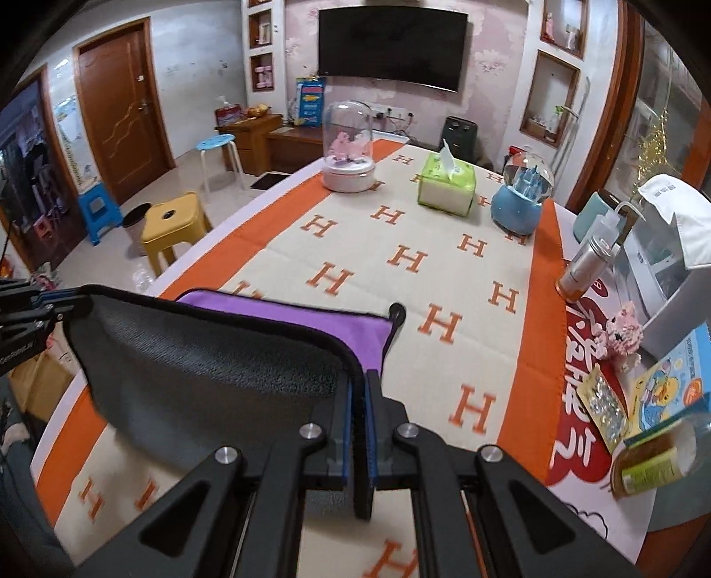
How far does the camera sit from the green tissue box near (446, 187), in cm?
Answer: 41.9 cm.
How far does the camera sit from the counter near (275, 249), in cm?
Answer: 38.0 cm.
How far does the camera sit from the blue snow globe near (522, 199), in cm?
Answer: 38.9 cm.
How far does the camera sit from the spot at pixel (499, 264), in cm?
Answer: 38.3 cm.
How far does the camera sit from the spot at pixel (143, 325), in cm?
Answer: 20.3 cm.
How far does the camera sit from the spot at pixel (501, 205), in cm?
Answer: 42.1 cm.
